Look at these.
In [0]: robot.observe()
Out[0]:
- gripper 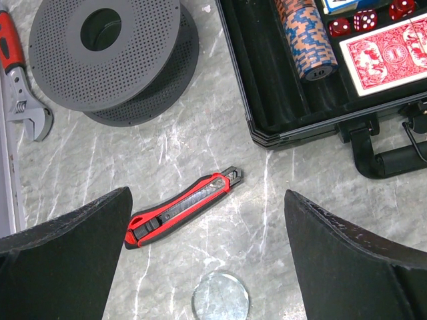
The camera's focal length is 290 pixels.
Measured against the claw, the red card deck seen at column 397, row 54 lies right.
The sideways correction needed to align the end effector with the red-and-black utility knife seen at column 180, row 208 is 3.8 centimeters left.
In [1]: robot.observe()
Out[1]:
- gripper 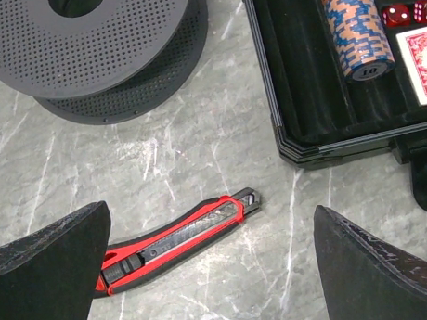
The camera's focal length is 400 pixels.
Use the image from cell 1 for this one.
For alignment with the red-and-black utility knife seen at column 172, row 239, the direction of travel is left.
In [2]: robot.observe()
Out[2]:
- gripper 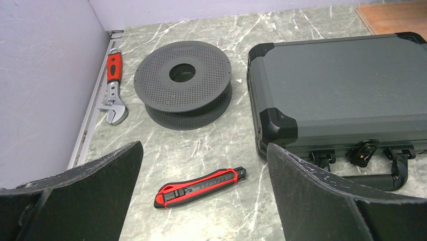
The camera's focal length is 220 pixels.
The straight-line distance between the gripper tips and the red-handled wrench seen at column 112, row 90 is 43.6 centimeters.
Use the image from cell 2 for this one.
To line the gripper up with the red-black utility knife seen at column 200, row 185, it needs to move 1.5 centimeters left.
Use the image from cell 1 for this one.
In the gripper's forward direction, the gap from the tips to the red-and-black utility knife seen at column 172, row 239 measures 8.1 centimeters.
